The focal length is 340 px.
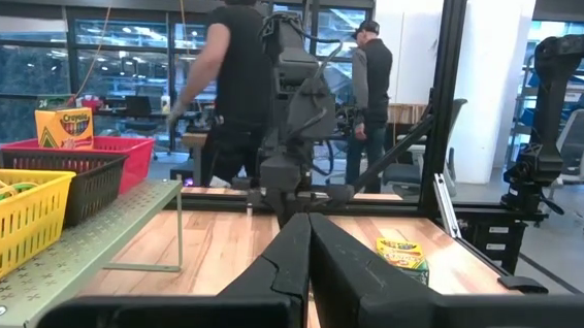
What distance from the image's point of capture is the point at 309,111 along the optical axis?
42.7 cm

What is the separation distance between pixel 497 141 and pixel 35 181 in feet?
13.714

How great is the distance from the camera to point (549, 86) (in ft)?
2.547

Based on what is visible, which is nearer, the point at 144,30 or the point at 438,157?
the point at 438,157

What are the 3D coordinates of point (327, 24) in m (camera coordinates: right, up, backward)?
(0.420, 1.664, -4.014)

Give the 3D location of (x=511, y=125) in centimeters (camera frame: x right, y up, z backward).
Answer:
(237.7, 41.8, -369.2)

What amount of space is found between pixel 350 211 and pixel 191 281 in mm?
431

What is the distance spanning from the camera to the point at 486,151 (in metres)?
3.614

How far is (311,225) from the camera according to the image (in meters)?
0.094

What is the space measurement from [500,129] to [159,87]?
373.9 cm

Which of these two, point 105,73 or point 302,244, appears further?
point 105,73

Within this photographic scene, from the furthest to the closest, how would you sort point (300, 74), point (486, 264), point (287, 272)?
point (486, 264), point (300, 74), point (287, 272)

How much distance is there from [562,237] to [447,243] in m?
3.388

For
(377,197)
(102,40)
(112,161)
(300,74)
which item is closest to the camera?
(112,161)

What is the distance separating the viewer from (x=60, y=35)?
352.3 cm

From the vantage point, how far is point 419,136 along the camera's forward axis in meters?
0.758

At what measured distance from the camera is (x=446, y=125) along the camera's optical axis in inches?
29.33

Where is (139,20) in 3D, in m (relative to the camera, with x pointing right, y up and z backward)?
(-1.656, 1.564, -3.574)

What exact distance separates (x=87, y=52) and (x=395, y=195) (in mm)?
3889

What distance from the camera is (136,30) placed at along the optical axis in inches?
140.97

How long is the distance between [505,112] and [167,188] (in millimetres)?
4043

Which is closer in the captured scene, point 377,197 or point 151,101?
point 377,197

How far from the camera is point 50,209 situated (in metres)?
0.249
